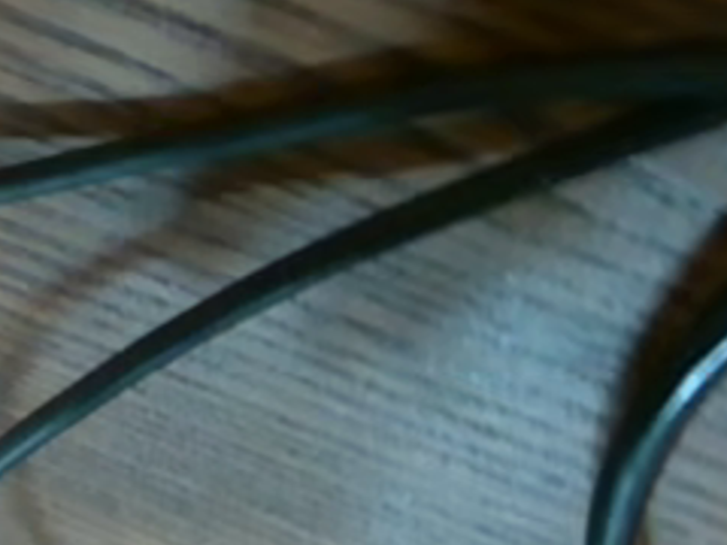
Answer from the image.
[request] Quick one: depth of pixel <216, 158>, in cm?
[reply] 8.6 cm
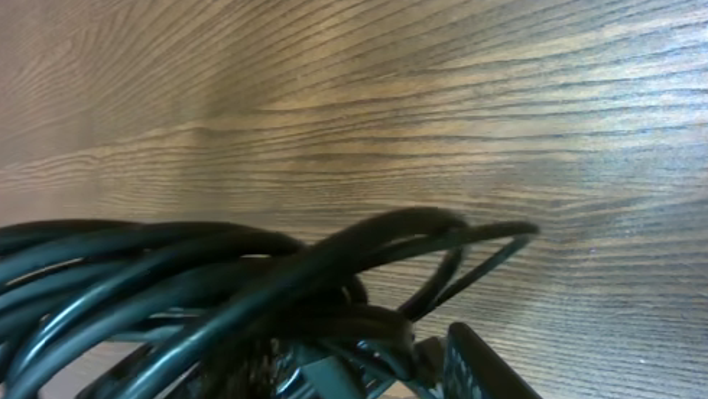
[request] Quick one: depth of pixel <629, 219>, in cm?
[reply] 19.5 cm
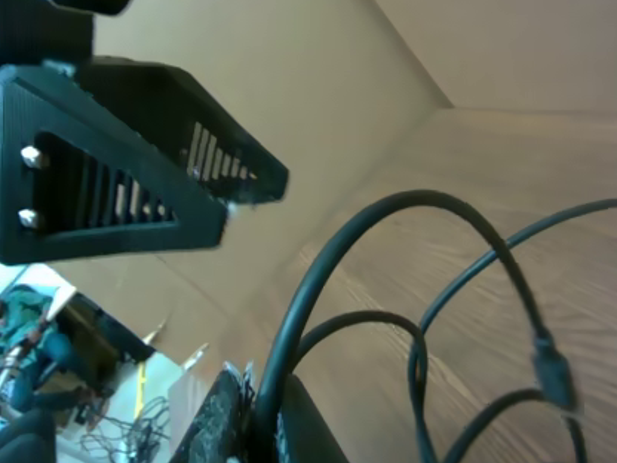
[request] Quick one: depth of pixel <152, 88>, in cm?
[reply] 21.3 cm
